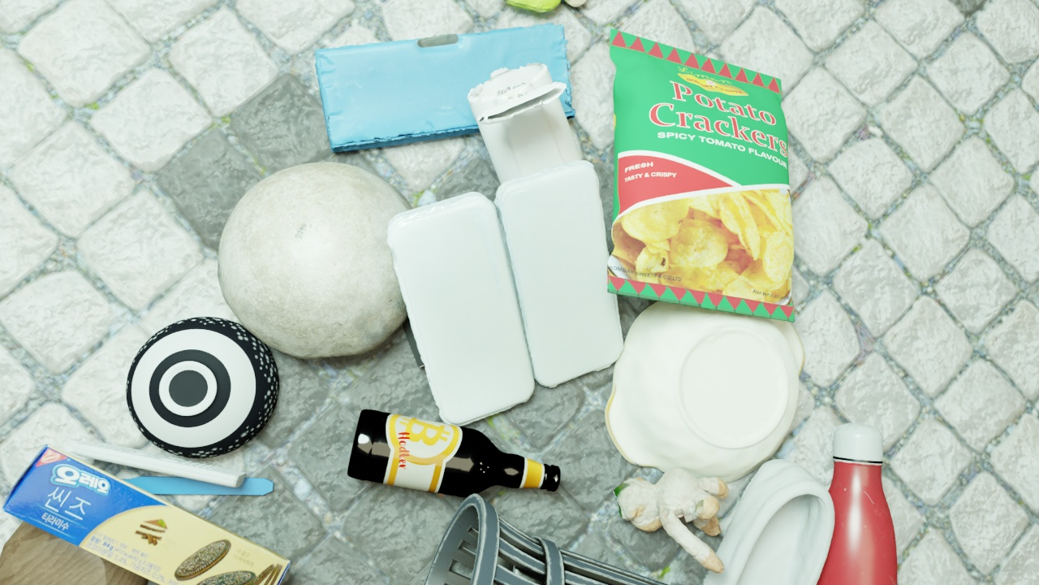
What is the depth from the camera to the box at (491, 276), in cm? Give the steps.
Opposite edges: (406, 310), (608, 248)
Real size across the line of sight ≈ 18.2 cm
Apparent size = √((608 - 406)² + (310 - 248)²) = 211 px
Focal length ≈ 740 px
Depth = focal length × real size / apparent size = 740 × 18.2 / 211 = 63.8 cm
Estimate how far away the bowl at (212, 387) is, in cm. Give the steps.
Opposite edges: (126, 387), (279, 387)
Real size across the line of sight ≈ 12.6 cm
Apparent size = 279 - 126 = 153 px
Depth = focal length × real size / apparent size = 740 × 12.6 / 153 = 60.9 cm
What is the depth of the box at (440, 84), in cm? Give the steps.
Opposite edges: (322, 102), (568, 69)
Real size across the line of sight ≈ 22.7 cm
Apparent size = √((568 - 322)² + (102 - 69)²) = 248 px
Depth = focal length × real size / apparent size = 740 × 22.7 / 248 = 67.7 cm
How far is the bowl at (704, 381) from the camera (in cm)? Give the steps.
Opposite edges: (612, 377), (796, 409)
Real size across the line of sight ≈ 17.4 cm
Apparent size = √((796 - 612)² + (409 - 377)²) = 187 px
Depth = focal length × real size / apparent size = 740 × 17.4 / 187 = 68.9 cm
